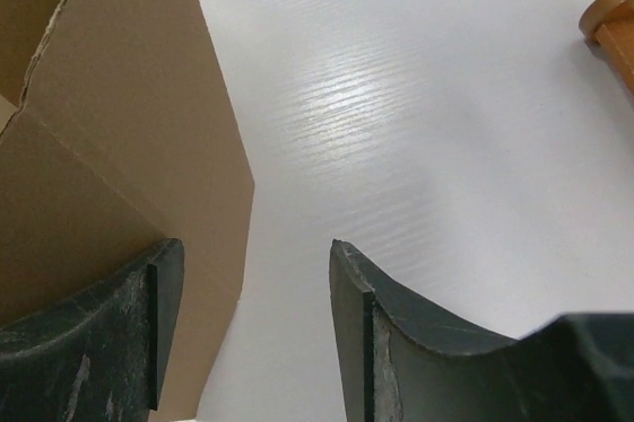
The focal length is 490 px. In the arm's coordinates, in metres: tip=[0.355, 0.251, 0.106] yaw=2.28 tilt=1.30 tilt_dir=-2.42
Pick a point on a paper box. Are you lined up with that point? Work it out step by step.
Paper box: at (92, 128)
Going straight down, the gripper lands at: (276, 311)
Error right in the image ≈ -0.027 m
Error up in the image ≈ 0.007 m
Image right, in the arm's axes = (cos(yaw), sin(yaw)) = (cos(2.28), sin(2.28)) = (-0.651, 0.759)
Image up, in the arm's axes = (-sin(yaw), cos(yaw)) = (-0.759, -0.651)
Move = error right · image right + error up · image up = -0.027 · (-0.651, 0.759) + 0.007 · (-0.759, -0.651) = (0.012, -0.025) m
New position = tip + move = (0.355, 0.251) + (0.012, -0.025) = (0.367, 0.226) m
Distance to move = √(0.012² + (-0.025)²) = 0.028 m
Lined up (within 0.02 m)? 0.028 ≥ 0.02, so no
